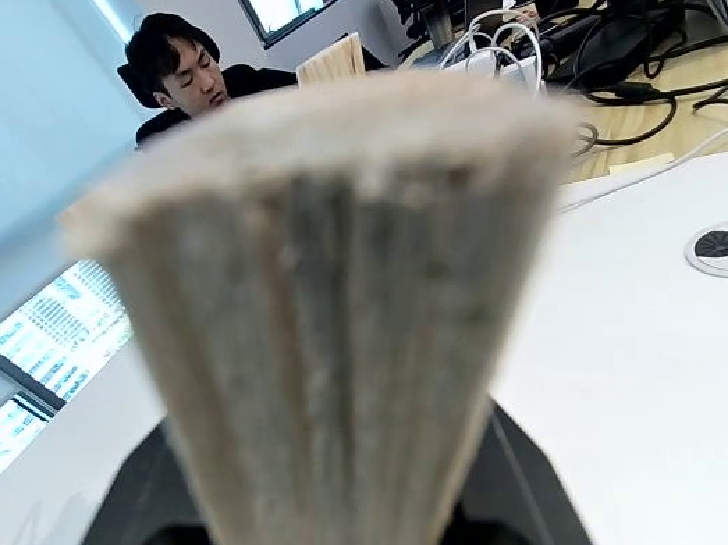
Prompt: Estimate how far from the lens pixel (624, 466) is. I need it in centimetres. Roughly is fine.
Response: 22 cm.

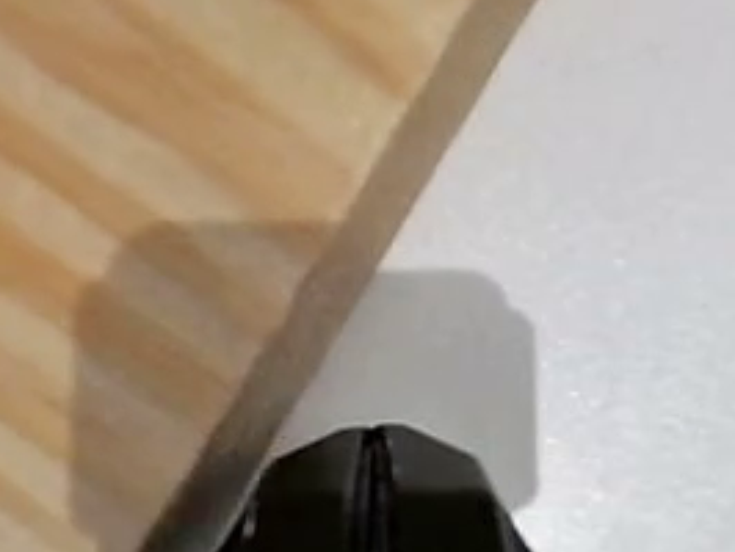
Prompt: Estimate how far from the lens pixel (548, 454) is. I need it in centimetres. Roughly is fine.
Response: 9 cm.

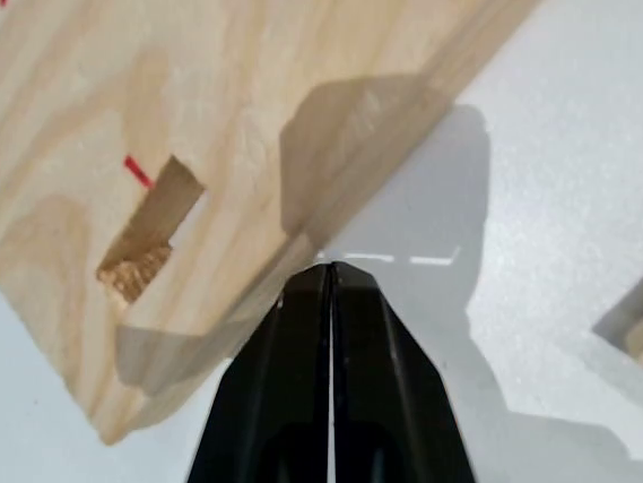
Prompt: Estimate how far from the lens pixel (380, 91) is. I need it in centimetres. Roughly is fine.
Response: 7 cm.

